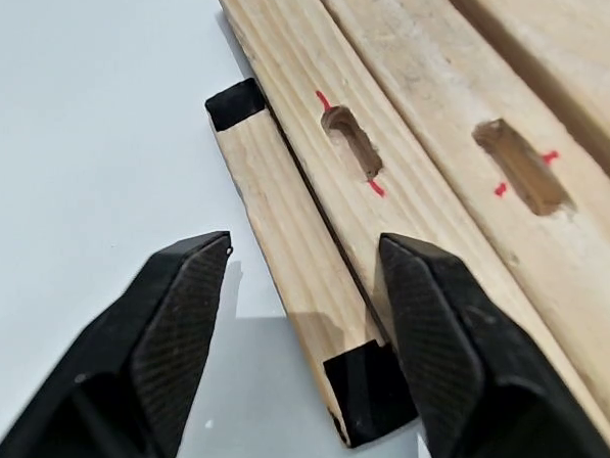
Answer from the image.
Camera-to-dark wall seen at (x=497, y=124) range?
This image doesn't seem to have a dark wall in it.
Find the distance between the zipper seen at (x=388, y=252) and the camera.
I can't see the zipper here.
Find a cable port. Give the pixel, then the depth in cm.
I can't spot any cable port.
